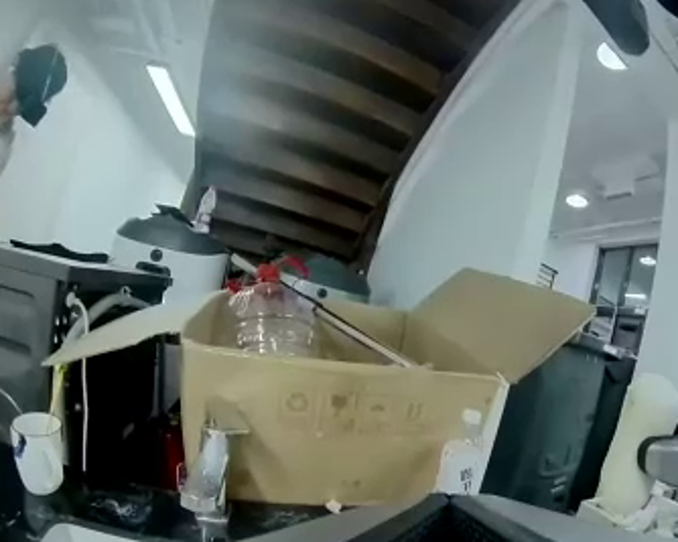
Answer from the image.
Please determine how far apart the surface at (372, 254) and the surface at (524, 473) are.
206.7 centimetres

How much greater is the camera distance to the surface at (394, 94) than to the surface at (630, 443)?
160.4 centimetres

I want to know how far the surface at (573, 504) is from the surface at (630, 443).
141.3 centimetres

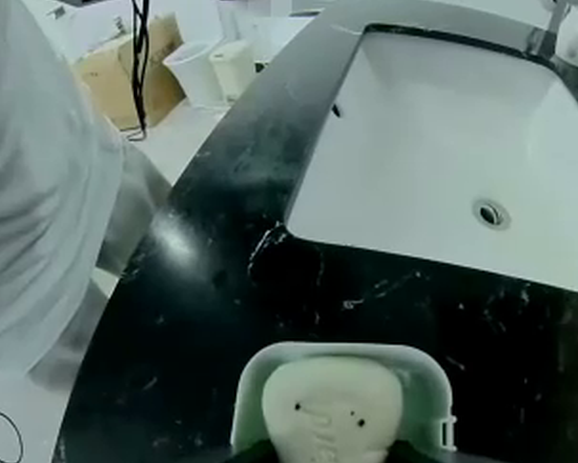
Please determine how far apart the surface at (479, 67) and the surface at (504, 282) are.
36.1 centimetres

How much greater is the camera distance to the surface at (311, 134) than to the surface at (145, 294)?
7.0 centimetres

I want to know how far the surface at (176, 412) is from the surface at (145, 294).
7.0 centimetres

